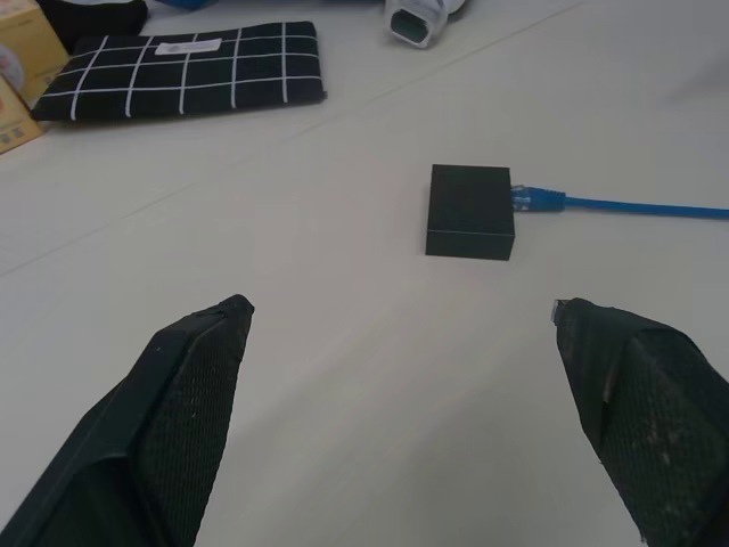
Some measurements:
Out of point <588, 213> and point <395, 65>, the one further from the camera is point <395, 65>.
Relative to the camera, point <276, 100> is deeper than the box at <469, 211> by 0.105 m.
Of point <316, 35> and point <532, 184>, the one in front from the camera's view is point <532, 184>.
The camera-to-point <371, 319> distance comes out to 0.215 m.
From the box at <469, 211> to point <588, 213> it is 0.071 m.
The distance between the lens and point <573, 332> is 0.091 m.
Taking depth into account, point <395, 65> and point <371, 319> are 0.250 m apart.
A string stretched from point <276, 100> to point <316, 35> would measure 0.100 m.
